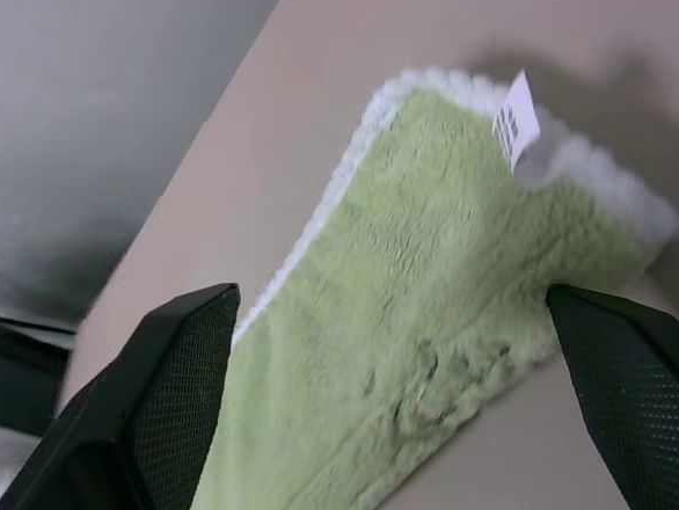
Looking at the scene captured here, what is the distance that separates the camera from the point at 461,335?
4.99 inches

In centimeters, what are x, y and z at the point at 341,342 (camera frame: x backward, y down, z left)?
(-18.0, 3.4, -0.1)

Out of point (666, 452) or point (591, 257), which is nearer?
point (666, 452)

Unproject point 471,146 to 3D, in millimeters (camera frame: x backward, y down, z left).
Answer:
(-130, -31, -38)

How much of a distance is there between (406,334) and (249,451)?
0.391 ft

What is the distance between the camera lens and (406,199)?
0.513ft

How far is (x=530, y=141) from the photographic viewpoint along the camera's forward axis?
0.093m

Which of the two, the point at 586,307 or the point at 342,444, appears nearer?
the point at 586,307

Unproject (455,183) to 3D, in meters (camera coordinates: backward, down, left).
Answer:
(-0.134, -0.021, -0.034)

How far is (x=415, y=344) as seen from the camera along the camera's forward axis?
0.460 ft

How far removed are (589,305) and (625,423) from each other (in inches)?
0.83

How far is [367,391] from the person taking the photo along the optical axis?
16.0cm

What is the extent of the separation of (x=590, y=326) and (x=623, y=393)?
0.014m

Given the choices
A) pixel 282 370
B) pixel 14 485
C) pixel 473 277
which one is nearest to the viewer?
pixel 14 485

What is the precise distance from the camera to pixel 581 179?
9.9 centimetres

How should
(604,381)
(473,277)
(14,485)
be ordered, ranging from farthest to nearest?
(473,277) → (604,381) → (14,485)

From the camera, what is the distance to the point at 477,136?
0.129 meters

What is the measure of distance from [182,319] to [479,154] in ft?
0.302

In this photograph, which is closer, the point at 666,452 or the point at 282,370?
the point at 666,452

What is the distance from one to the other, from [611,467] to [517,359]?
3.8 cm

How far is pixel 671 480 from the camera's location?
63 mm

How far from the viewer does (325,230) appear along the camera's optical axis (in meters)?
0.196
